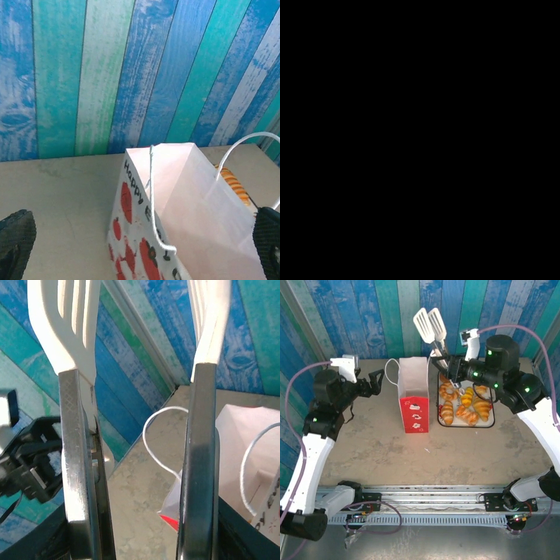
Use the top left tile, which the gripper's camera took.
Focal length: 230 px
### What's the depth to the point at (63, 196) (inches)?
21.2 inches or so.

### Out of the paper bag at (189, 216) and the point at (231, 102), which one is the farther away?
The point at (231, 102), it's more distant.

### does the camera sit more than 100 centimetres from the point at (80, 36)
no

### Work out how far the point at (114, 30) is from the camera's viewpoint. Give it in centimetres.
Close to 49.0 centimetres.

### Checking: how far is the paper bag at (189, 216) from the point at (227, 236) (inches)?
2.9 inches

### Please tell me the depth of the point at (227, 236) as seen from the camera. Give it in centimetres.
Depth: 29.7 centimetres.

